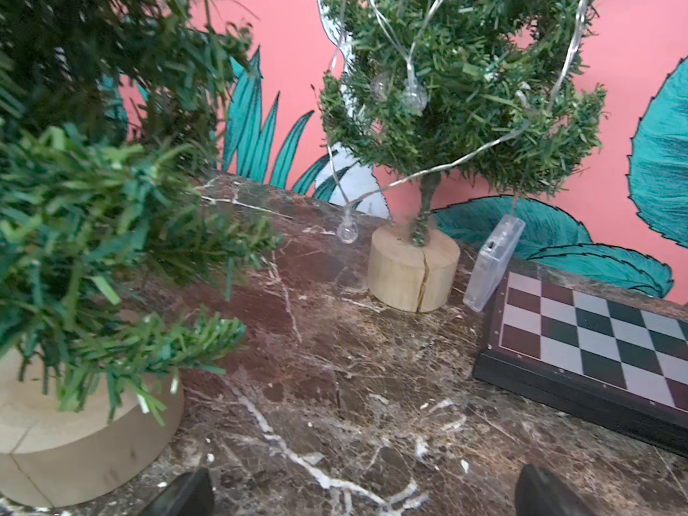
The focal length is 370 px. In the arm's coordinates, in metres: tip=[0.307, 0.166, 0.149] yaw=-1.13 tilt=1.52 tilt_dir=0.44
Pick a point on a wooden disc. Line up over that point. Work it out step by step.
Wooden disc: at (53, 456)
Where the gripper would land: below the image
Error right in the image ≈ -0.145 m
Error up in the image ≈ 0.063 m
Image right, in the arm's axes = (cos(yaw), sin(yaw)) = (cos(-1.13), sin(-1.13)) = (0.427, -0.904)
Image up, in the arm's axes = (-sin(yaw), cos(yaw)) = (0.904, 0.427)
Move = error right · image right + error up · image up = -0.145 · (0.427, -0.904) + 0.063 · (0.904, 0.427) = (-0.005, 0.158) m
New position = tip + move = (0.307, 0.166) + (-0.005, 0.158) = (0.302, 0.324) m
Length of the move = √((-0.005)² + 0.158²) = 0.158 m
Lined up before moving (within 0.02 m)? 0.158 ≥ 0.02, so no
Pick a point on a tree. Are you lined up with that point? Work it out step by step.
Tree: at (505, 85)
Where the gripper would land: below the image
Error right in the image ≈ 0.076 m
Error up in the image ≈ 0.186 m
Image right, in the arm's axes = (cos(yaw), sin(yaw)) = (cos(-1.13), sin(-1.13)) = (0.427, -0.904)
Image up, in the arm's axes = (-sin(yaw), cos(yaw)) = (0.904, 0.427)
Move = error right · image right + error up · image up = 0.076 · (0.427, -0.904) + 0.186 · (0.904, 0.427) = (0.201, 0.011) m
New position = tip + move = (0.307, 0.166) + (0.201, 0.011) = (0.508, 0.177) m
Length of the move = √(0.201² + 0.011²) = 0.201 m
Lined up (within 0.02 m)? 0.201 ≥ 0.02, so no
